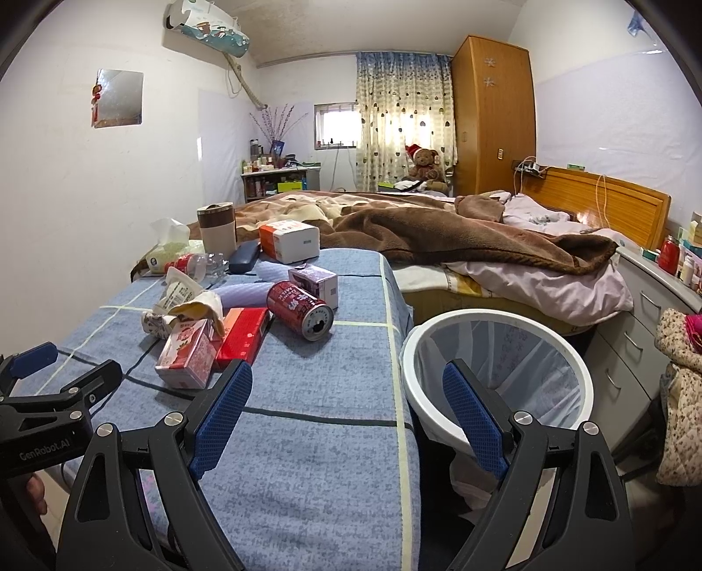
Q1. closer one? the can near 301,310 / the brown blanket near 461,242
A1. can

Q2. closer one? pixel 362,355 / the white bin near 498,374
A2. pixel 362,355

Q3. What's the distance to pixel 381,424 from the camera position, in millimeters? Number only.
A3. 210

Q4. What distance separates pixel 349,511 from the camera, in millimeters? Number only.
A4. 140

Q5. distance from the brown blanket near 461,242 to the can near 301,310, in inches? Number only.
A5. 23.0

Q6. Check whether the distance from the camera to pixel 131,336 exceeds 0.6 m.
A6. no

